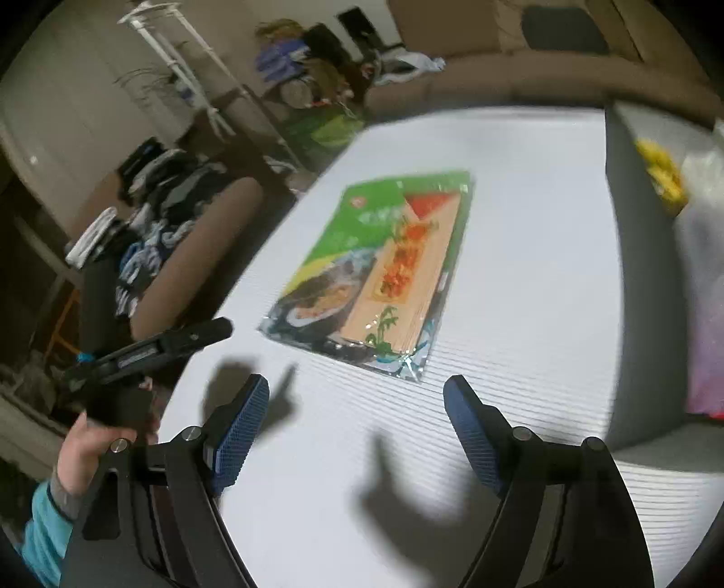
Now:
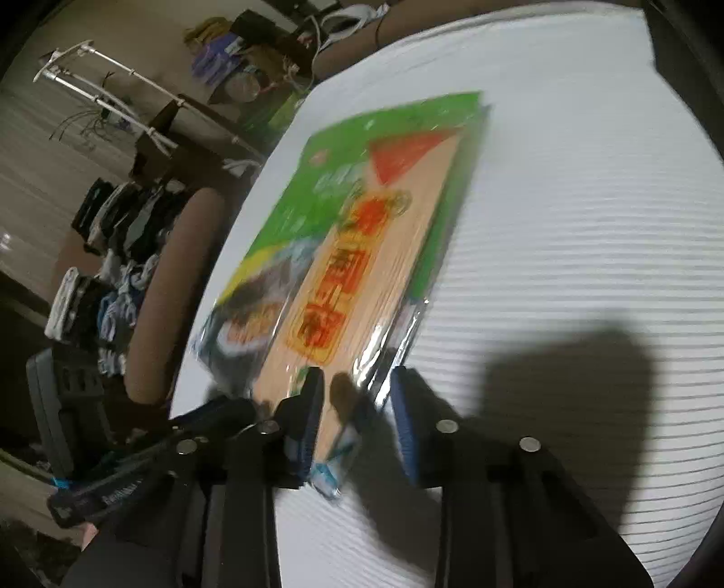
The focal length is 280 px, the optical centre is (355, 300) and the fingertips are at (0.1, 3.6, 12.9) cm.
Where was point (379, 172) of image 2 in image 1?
[415, 211]
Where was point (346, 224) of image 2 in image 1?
[399, 237]
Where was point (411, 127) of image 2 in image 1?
[432, 188]
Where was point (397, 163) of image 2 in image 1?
[427, 207]
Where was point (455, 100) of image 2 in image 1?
[457, 175]
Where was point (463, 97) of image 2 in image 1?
[461, 174]
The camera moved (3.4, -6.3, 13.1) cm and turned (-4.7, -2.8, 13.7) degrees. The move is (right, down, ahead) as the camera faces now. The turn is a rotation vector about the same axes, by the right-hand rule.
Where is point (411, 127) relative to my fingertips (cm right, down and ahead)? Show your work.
Same point in image 1: (432, 188)
Lens distortion: too large to triangulate
Depth by eye ≈ 18.0 cm
Right of the camera ≈ 4.2 cm
Down from the camera ≈ -13.1 cm
Offset = (right, down, depth) − fingertips = (4.2, -13.1, 18.0) − (0.1, 3.6, 12.9) = (4.1, -16.7, 5.1) cm
Between the fingers? no
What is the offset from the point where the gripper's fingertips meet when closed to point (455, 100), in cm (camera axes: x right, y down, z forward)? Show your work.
Same point in image 1: (457, 175)
Lens distortion: too large to triangulate
Depth by eye ≈ 16.3 cm
Right of the camera ≈ 7.7 cm
Down from the camera ≈ -15.4 cm
Offset = (right, down, depth) − fingertips = (7.7, -15.4, 16.3) − (0.1, 3.6, 12.9) = (7.6, -19.0, 3.4) cm
Between the fingers? no
